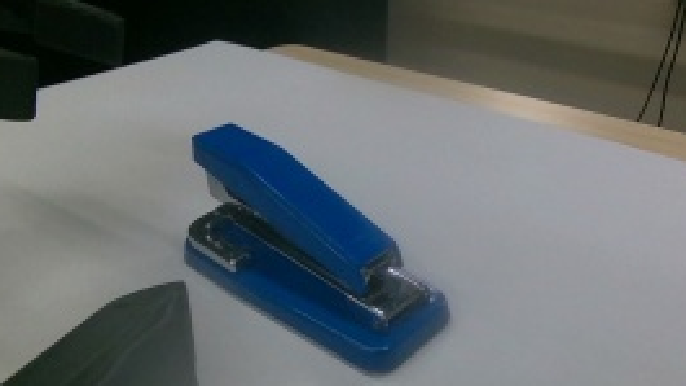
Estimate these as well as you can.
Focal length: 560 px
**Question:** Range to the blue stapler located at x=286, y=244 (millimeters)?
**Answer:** The blue stapler located at x=286, y=244 sits about 243 millimeters away.

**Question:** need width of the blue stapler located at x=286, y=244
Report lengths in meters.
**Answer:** Around 0.057 meters across.

